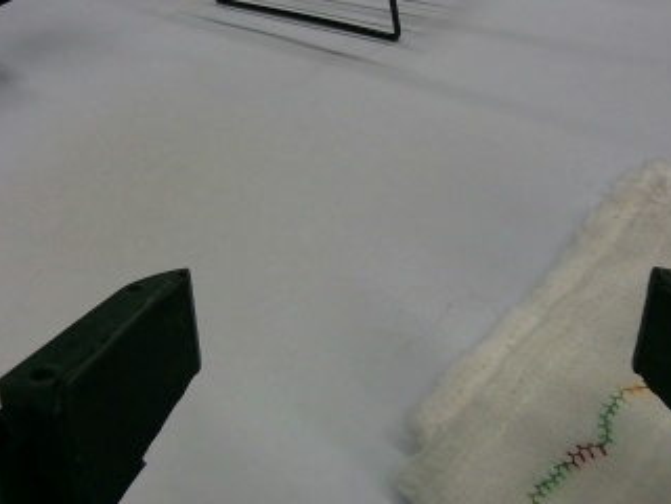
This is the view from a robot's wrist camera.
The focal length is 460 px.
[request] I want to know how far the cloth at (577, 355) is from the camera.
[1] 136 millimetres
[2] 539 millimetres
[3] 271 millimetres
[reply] [1] 136 millimetres
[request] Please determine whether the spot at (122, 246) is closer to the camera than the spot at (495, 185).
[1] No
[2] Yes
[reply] [1] No
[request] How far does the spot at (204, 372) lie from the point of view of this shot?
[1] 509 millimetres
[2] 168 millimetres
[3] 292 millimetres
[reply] [2] 168 millimetres
